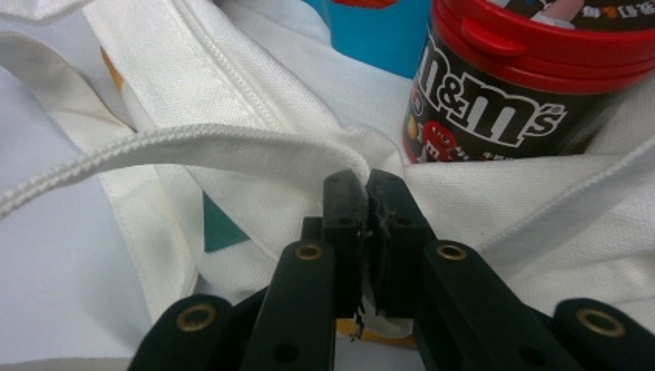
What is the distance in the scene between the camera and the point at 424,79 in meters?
0.112

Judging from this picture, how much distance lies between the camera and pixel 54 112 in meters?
0.161

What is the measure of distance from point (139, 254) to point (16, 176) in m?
0.076

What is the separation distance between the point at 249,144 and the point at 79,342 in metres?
0.094

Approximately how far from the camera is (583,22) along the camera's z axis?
73 millimetres

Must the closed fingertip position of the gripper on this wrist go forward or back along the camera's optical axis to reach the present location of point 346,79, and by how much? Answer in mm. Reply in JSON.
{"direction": "forward", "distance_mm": 63}

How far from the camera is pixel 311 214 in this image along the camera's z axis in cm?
9.9

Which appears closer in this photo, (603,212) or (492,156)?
(603,212)

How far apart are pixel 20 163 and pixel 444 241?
184 mm

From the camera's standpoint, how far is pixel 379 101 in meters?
0.167

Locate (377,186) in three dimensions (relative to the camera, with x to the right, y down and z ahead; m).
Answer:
(0.014, 0.000, 0.092)

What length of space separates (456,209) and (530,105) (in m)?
0.033

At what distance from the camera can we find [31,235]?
0.433 ft

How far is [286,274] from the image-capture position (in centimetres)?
6.4

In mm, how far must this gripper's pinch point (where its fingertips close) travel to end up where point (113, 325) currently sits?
92

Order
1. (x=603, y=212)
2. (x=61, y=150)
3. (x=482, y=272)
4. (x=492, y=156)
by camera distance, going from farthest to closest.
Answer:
(x=61, y=150), (x=492, y=156), (x=603, y=212), (x=482, y=272)

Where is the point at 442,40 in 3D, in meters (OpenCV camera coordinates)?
(0.032, -0.041, 0.094)

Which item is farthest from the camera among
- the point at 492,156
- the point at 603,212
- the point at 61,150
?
the point at 61,150

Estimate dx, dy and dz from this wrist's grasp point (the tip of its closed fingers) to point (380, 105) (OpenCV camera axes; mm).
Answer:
(18, -46, 53)

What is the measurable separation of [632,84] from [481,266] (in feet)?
0.206

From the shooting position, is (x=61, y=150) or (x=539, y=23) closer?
(x=539, y=23)

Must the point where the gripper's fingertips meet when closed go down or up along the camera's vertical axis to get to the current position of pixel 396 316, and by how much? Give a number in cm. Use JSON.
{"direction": "down", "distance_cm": 2.4}

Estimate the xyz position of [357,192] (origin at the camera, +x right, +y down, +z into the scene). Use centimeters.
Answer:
(0.8, 0.2, 8.9)

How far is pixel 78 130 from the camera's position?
6.06 inches

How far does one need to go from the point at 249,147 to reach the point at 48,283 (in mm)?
101

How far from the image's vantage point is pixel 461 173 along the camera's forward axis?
0.332 ft

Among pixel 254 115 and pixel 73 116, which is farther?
pixel 73 116
